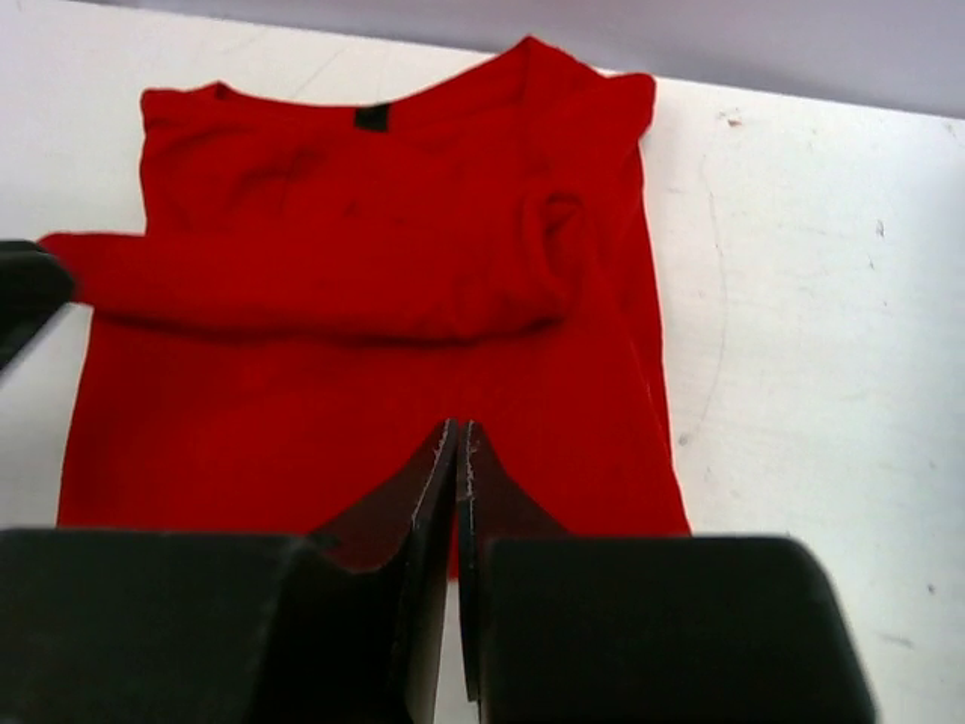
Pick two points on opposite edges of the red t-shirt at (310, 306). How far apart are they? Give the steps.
Actual span ≈ 24.1 cm
Edges: (93, 320), (654, 284)
Apparent span = √((654 − 93)² + (320 − 284)²) = 562 px
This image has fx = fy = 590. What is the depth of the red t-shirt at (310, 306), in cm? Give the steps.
Depth = focal length × actual span ÷ apparent span = 590 × 24.1 ÷ 562 = 25.3 cm
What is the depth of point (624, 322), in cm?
23.6
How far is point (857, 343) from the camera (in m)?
0.24
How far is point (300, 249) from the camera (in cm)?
25.5
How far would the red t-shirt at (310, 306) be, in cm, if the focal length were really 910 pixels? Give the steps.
Depth = focal length × actual span ÷ apparent span = 910 × 24.1 ÷ 562 = 39.0 cm
